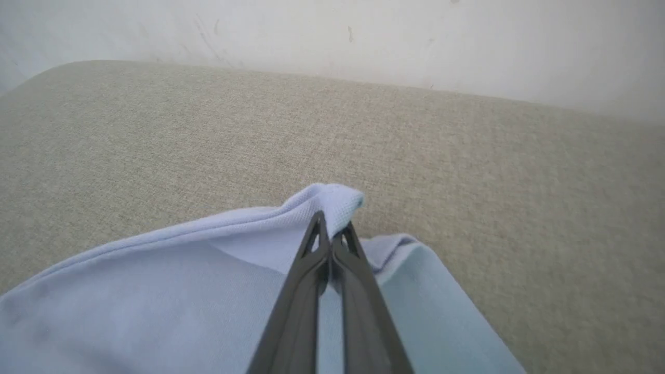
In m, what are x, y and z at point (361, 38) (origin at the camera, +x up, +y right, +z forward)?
(0.201, 0.042, 0.348)

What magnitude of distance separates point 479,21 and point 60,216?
439 millimetres

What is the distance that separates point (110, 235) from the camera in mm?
169

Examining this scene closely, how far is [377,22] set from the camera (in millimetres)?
324

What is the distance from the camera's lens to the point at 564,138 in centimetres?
20.0

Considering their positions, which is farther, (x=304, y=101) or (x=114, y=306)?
(x=304, y=101)

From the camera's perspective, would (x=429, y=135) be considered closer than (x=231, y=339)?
No

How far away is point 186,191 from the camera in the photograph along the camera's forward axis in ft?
0.61

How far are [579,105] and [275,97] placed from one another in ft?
1.24

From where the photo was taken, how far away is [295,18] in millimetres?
357

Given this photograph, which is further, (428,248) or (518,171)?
(518,171)

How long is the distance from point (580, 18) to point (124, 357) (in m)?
0.46

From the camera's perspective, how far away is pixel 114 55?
1.820ft

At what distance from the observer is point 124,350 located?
4.82 inches

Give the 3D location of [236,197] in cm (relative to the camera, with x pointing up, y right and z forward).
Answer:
(-0.8, -6.6, 18.0)

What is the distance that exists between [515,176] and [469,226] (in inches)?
2.33

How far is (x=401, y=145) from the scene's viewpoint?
20.4 centimetres

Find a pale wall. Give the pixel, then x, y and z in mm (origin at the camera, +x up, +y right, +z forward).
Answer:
[332, 31], at (214, 3, 353)

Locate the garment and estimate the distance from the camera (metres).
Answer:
(156, 291), 0.139 metres
